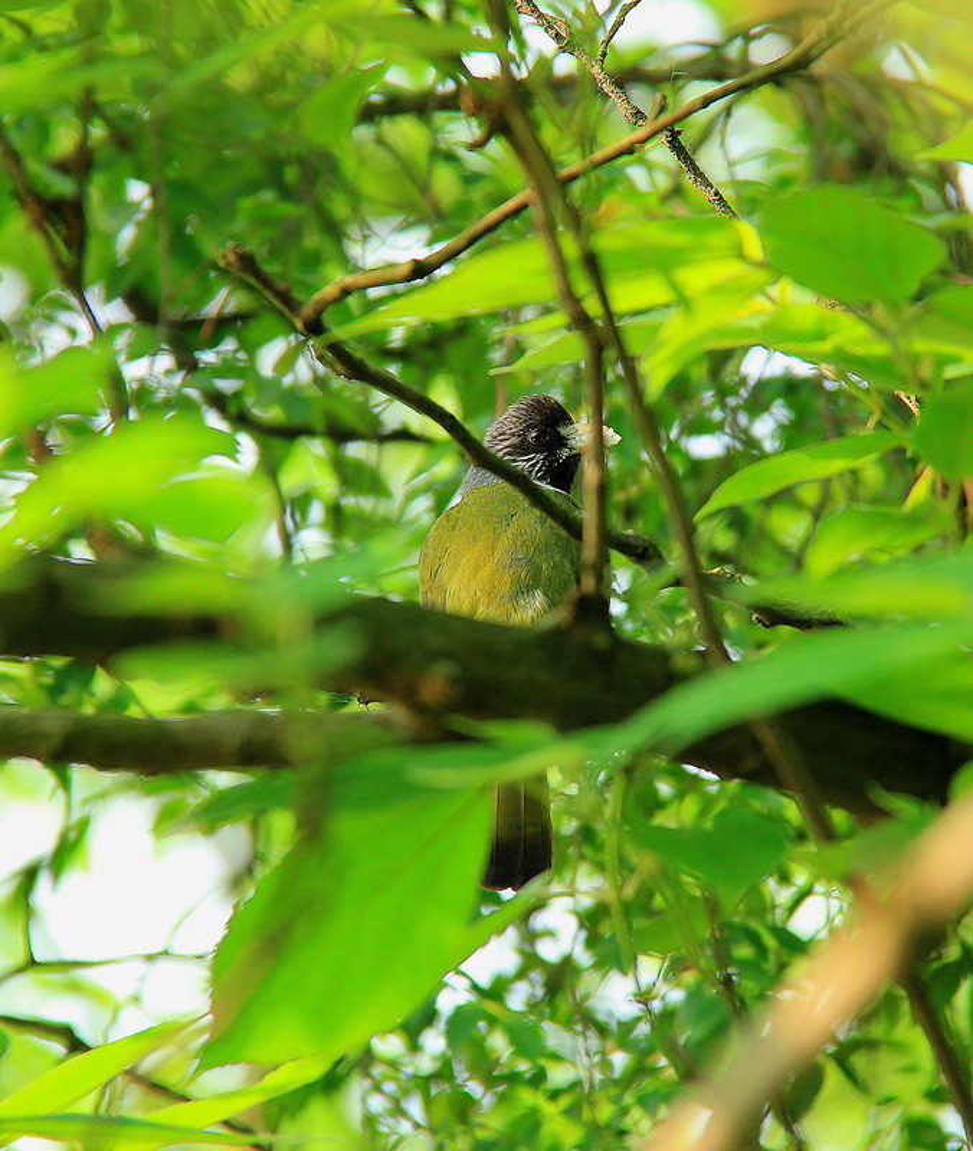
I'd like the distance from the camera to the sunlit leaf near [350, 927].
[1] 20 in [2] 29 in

[1]

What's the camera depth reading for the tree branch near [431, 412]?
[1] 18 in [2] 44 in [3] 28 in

[3]

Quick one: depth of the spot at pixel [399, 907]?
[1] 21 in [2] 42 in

[1]

